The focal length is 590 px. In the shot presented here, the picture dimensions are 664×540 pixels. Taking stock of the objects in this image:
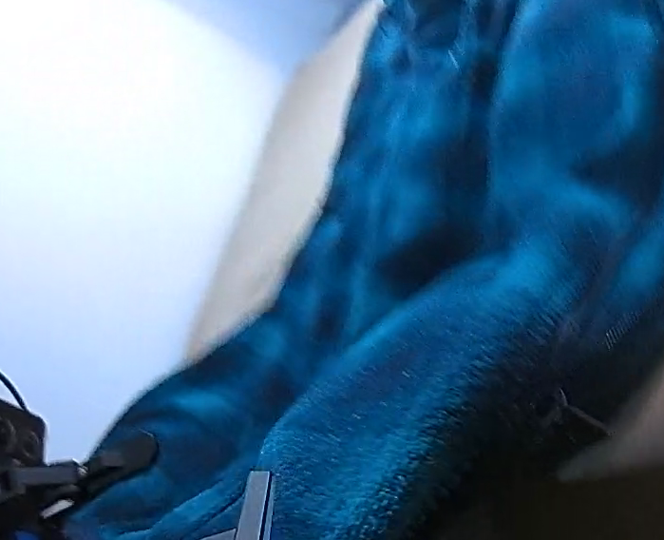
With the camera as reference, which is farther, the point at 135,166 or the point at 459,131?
the point at 135,166

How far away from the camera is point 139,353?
0.617 meters

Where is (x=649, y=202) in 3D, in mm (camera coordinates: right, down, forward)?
(100, -24, 167)

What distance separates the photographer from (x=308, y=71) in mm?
748

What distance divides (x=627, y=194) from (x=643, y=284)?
0.032 m

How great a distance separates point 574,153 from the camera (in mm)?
188

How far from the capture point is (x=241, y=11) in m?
0.772

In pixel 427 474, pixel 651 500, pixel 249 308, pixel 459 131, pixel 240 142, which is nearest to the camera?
pixel 427 474

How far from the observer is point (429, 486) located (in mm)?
94

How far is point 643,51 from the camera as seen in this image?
18.8 cm

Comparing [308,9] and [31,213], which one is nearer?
[31,213]

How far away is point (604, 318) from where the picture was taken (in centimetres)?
14.7

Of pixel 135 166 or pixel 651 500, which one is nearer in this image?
pixel 651 500

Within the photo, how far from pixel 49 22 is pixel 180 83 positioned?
0.629 feet

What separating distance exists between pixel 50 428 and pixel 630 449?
22.25 inches

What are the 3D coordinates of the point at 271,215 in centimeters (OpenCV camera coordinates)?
(-6.2, -5.6, 59.8)

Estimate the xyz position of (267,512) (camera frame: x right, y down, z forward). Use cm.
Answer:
(-1.1, 4.4, 9.9)

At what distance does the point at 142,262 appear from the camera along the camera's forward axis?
25.12 inches

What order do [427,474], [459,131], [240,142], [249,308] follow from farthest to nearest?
[240,142], [249,308], [459,131], [427,474]

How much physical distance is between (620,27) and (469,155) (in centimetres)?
8.9

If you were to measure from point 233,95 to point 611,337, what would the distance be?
2.199 ft

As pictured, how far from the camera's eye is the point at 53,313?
1.906ft

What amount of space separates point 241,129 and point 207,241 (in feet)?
0.524
